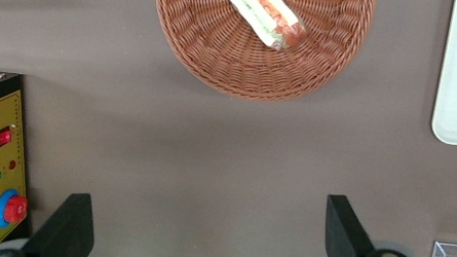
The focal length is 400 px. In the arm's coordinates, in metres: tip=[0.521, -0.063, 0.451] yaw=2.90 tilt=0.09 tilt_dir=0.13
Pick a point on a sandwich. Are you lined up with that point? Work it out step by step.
Sandwich: pixel (261, 17)
Spot straight below the gripper: (258, 49)
Offset right in the picture ≈ 0.009 m
Offset up in the picture ≈ 0.053 m
Picture right, in the arm's axes = (cos(yaw), sin(yaw)) = (cos(2.90), sin(2.90)) = (-0.971, 0.239)
Picture up, in the arm's axes = (-sin(yaw), cos(yaw)) = (-0.239, -0.971)
Move = offset right × picture right + offset up × picture up = 0.009 × (-0.971, 0.239) + 0.053 × (-0.239, -0.971) = (-0.021, -0.049) m
Target = tip + move = (0.521, -0.063) + (-0.021, -0.049) = (0.500, -0.112) m
Distance to move = √((-0.021)² + (-0.049)²) = 0.053 m
Lined up (within 0.02 m)? 0.053 ≥ 0.02, so no
